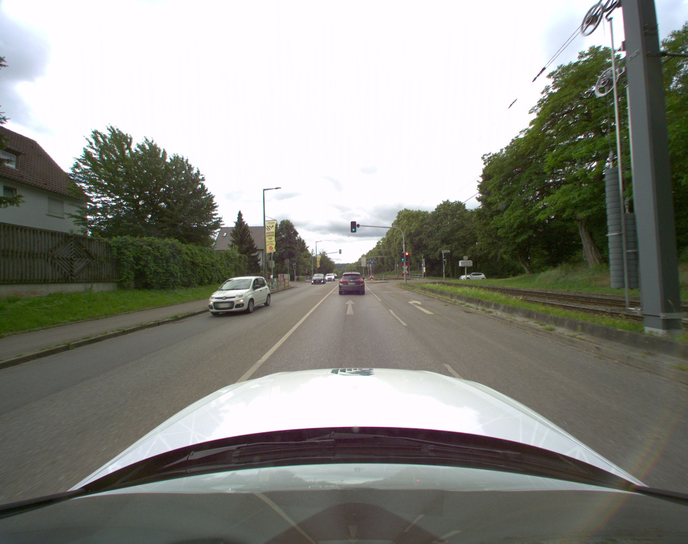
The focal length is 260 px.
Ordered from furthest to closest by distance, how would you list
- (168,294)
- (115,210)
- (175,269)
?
(115,210)
(175,269)
(168,294)

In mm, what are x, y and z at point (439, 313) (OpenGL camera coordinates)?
(3150, -1483, -8972)

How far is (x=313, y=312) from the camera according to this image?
9726mm

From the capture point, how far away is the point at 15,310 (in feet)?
26.0

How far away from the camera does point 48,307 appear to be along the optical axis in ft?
28.8

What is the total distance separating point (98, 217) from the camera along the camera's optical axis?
1942cm

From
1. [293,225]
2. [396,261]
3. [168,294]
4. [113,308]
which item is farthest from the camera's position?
[396,261]

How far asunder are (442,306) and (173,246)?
15.8 meters

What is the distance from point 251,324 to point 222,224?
55.3 ft

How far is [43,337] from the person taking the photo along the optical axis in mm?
6749

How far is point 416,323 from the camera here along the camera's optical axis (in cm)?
733

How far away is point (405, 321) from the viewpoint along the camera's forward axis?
7.61 m

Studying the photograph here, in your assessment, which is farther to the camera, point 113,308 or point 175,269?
point 175,269

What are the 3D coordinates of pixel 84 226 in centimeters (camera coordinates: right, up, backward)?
(-1905, 316, -1857)

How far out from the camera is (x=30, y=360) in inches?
206

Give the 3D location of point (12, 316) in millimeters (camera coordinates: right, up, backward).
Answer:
(-9927, -1340, -7606)

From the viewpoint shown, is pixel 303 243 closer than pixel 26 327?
No

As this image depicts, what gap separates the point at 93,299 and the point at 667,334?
17.1 meters

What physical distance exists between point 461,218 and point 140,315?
153 feet

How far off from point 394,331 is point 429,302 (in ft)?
21.3

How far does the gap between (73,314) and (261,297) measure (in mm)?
6232

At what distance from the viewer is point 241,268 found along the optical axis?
87.5 feet

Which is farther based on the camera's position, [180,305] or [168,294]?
[168,294]
